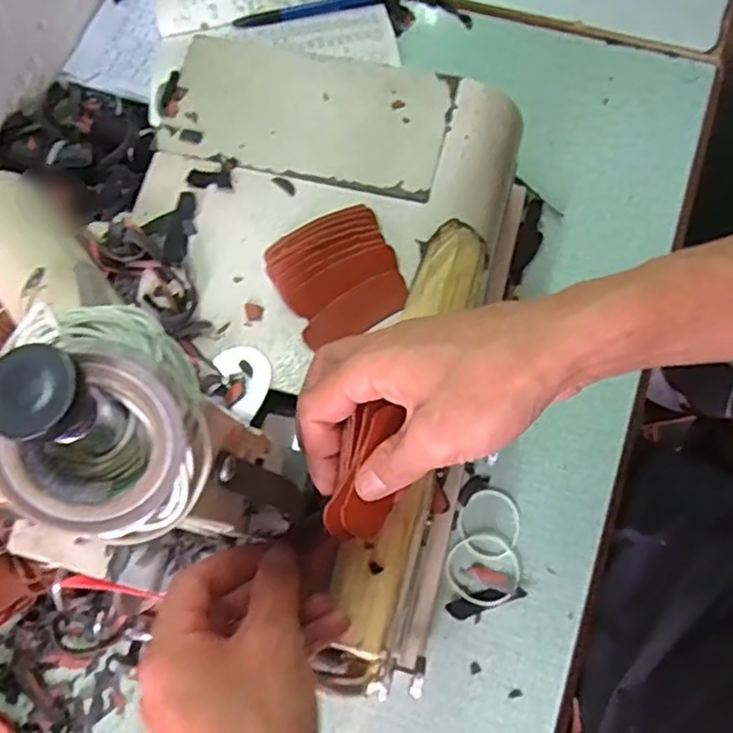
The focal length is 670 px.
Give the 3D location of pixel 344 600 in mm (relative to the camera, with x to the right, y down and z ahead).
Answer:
(-12, 123, 351)

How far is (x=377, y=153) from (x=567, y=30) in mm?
293

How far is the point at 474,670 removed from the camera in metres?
0.463

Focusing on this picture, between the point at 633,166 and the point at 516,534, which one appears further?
the point at 633,166

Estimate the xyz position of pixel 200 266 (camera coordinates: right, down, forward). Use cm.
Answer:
(-9.9, -5.9, 39.9)

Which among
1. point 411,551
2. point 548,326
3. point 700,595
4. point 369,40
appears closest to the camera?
point 548,326

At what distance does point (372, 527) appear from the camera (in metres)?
0.326

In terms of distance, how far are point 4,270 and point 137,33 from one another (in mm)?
419

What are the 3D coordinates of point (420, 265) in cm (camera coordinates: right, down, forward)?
(3.1, -5.8, 38.6)

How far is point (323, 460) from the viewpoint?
32.3cm

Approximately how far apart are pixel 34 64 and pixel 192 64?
21.2cm

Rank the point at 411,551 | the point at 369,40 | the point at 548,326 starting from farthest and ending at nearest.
the point at 369,40
the point at 411,551
the point at 548,326

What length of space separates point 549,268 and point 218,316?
0.280 meters

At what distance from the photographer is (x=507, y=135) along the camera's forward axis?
0.423 meters

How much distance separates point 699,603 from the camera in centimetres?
45.0

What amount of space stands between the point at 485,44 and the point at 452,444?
0.452 meters

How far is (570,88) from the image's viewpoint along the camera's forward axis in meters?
0.573

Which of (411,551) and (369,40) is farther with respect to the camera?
(369,40)

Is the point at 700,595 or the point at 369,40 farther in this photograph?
the point at 369,40

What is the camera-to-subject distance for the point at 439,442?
27.1 centimetres

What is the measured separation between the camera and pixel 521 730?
45.0 cm

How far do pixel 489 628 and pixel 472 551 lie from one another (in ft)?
0.172

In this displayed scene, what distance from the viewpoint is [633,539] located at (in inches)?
19.97
